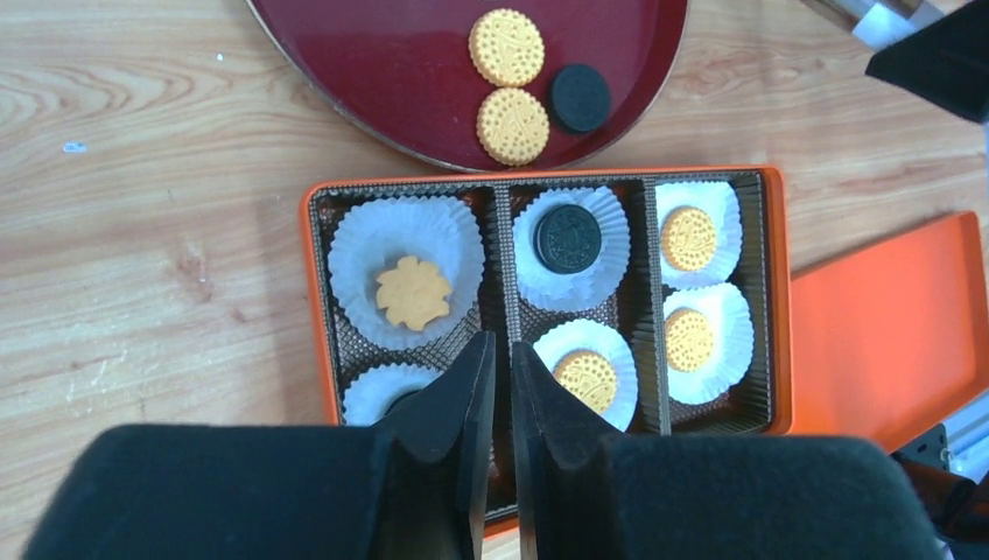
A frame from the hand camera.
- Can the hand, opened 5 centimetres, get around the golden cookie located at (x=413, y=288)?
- Yes.
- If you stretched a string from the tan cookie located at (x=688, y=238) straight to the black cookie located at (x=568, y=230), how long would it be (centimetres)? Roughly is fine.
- approx 11 centimetres
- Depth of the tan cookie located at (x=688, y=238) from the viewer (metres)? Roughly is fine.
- Depth: 0.38 metres.
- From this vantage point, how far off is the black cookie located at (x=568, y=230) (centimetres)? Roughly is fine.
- It's about 33 centimetres away.
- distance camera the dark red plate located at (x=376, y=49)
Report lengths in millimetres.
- It's 294 millimetres away.
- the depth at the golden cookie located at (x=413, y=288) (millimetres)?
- It's roughly 294 millimetres from the lens.
